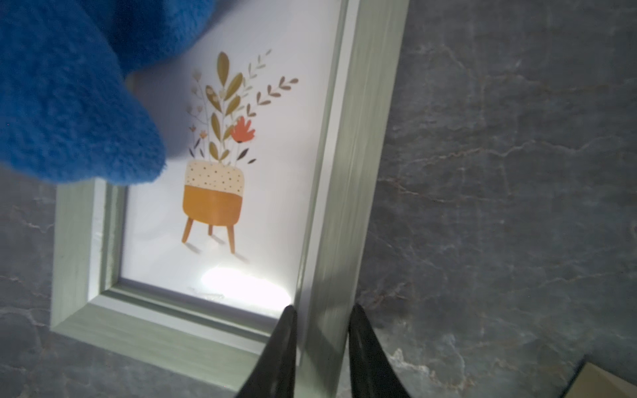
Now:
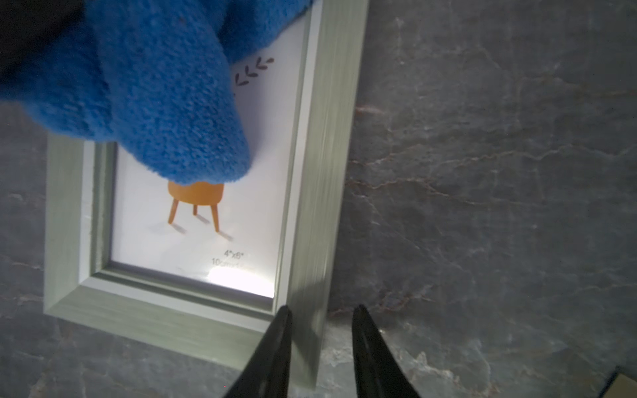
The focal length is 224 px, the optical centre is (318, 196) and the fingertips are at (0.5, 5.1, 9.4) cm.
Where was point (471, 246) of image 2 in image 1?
[442, 243]
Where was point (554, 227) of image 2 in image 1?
[521, 222]
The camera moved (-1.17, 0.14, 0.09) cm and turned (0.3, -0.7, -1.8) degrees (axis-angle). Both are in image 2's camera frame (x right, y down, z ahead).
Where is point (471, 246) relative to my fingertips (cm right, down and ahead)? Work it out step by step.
Same point in image 1: (442, 243)
Lens distortion: small
Corrected for the turn = (442, 243) rotated by (-0.3, 0.7, 1.8) degrees = (444, 249)
Shift in x = 444 − 471 = -27 px
Pixels from centre = 444 − 318 = 126 px
Depth = (focal length × move right − pixels from centre × move ahead) ÷ shift = (224 × (-1.17) − 126 × 0.09) ÷ (-27) = (-262.08 − 11.34) ÷ (-27) = -273.42 ÷ (-27) = 10.1 cm
Right of the camera ≈ 6.9 cm
Down from the camera ≈ 2.1 cm
Offset = (right, down, depth) − fingertips = (6.9, 2.1, 10.1) − (0.5, 5.1, 9.4) = (6.4, -3.0, 0.7) cm
Between the fingers? no
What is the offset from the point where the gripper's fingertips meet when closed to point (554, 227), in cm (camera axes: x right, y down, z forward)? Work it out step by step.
Same point in image 1: (521, 222)
Lens distortion: small
Corrected for the turn = (521, 222) rotated by (-0.3, 0.7, 1.8) degrees = (525, 230)
Shift in x = 525 − 554 = -29 px
Pixels from centre = 525 − 318 = 207 px
Depth = (focal length × move right − pixels from centre × move ahead) ÷ shift = (224 × (-1.17) − 207 × 0.09) ÷ (-29) = (-262.08 − 18.63) ÷ (-29) = -280.71 ÷ (-29) = 9.7 cm
Right of the camera = (x − centre x) × depth ÷ focal length = (554 − 318) × 9.7 ÷ 224 = 10.2 cm
Down from the camera = (y − centre y) × depth ÷ focal length = (227 − 196) × 9.7 ÷ 224 = 1.3 cm
Offset = (right, down, depth) − fingertips = (10.2, 1.3, 9.7) − (0.5, 5.1, 9.4) = (9.7, -3.8, 0.3) cm
Between the fingers? no
